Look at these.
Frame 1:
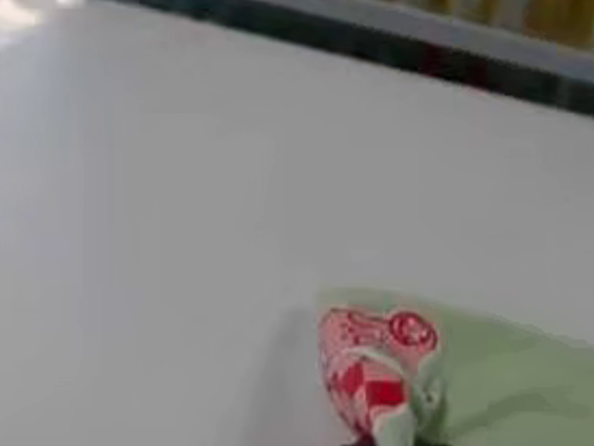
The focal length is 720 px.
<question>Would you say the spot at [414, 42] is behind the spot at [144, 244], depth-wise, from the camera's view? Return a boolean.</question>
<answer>true</answer>
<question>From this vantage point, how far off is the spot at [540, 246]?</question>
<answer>roughly 38.4cm</answer>
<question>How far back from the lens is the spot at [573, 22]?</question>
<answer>roughly 107.3cm</answer>
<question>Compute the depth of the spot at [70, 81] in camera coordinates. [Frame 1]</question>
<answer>roughly 45.1cm</answer>
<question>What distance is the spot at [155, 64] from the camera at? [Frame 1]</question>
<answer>roughly 49.9cm</answer>
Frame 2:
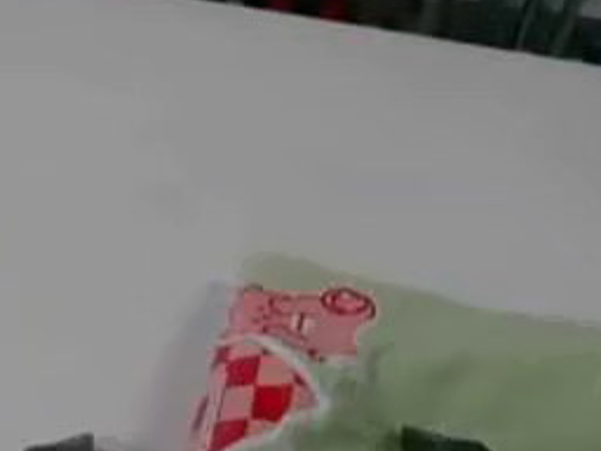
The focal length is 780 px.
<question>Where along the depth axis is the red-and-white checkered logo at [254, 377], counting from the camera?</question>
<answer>roughly 24.9cm</answer>
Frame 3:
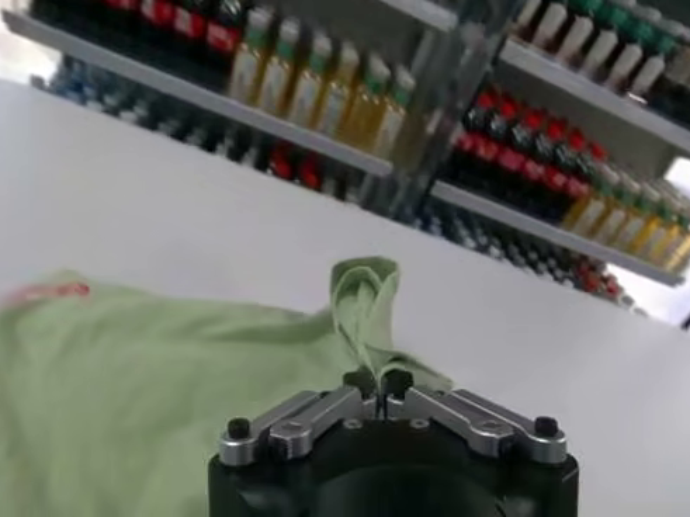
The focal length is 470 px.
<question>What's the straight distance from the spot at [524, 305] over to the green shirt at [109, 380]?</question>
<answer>roughly 50.9cm</answer>
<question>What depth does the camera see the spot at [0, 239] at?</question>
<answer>roughly 34.5cm</answer>
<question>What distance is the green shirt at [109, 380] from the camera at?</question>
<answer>roughly 27.3cm</answer>
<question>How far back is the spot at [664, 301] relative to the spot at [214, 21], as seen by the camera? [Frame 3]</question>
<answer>roughly 108.9cm</answer>
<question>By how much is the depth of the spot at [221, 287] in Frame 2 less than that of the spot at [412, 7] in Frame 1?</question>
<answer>76.0cm</answer>
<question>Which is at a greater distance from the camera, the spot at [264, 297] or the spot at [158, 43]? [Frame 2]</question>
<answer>the spot at [158, 43]</answer>
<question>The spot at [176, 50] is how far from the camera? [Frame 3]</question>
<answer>roughly 104.8cm</answer>
